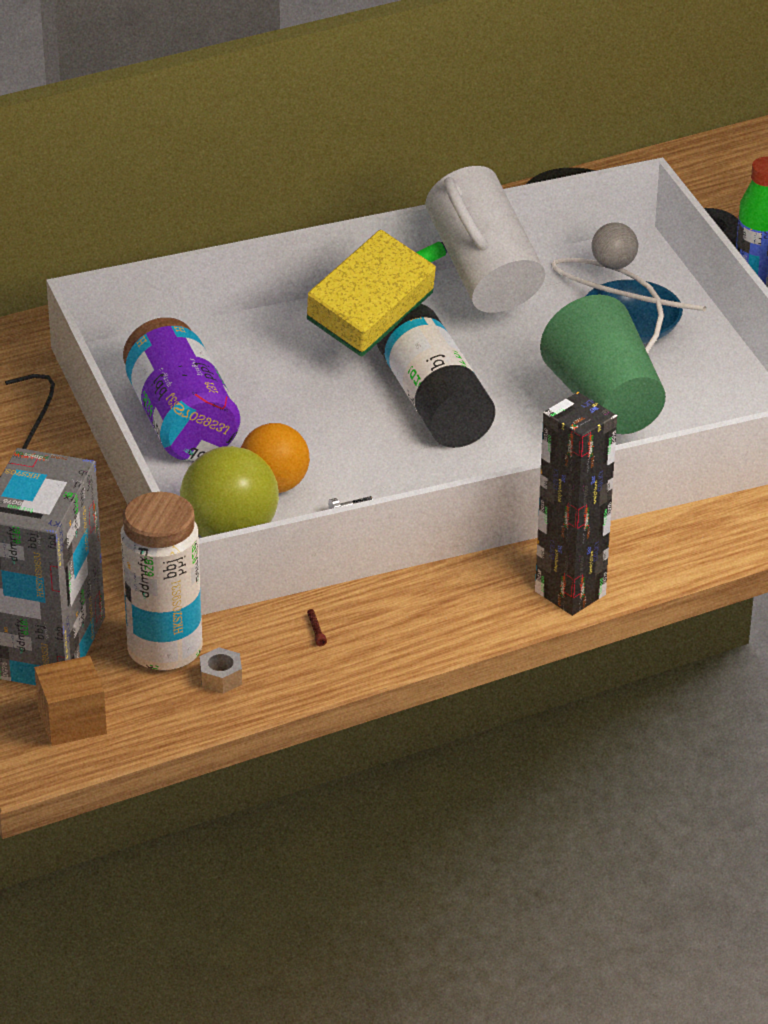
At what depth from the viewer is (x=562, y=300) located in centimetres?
296.0

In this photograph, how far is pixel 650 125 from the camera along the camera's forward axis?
3.227 meters

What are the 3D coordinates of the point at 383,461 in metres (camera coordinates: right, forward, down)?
(0.000, 2.769, -0.044)

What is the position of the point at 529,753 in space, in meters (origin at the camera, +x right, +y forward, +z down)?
(0.164, 3.617, 0.272)

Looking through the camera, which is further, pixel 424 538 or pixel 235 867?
pixel 235 867

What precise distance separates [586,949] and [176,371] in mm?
944

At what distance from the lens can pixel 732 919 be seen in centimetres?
341.7

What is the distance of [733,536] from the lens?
2.697 metres

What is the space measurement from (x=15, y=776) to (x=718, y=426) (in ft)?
2.191

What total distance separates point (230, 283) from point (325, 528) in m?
0.397

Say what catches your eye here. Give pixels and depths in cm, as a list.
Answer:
- ball [614,245]: 290.2 cm

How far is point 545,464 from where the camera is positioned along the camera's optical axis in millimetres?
2551

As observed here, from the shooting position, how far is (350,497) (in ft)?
8.958

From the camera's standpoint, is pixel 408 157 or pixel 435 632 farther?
pixel 408 157

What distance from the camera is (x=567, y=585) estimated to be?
8.532 feet

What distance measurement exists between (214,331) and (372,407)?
0.184 metres

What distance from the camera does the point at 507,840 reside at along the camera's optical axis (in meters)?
3.508

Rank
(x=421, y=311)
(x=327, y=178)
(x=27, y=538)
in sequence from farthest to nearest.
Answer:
(x=327, y=178) > (x=421, y=311) > (x=27, y=538)
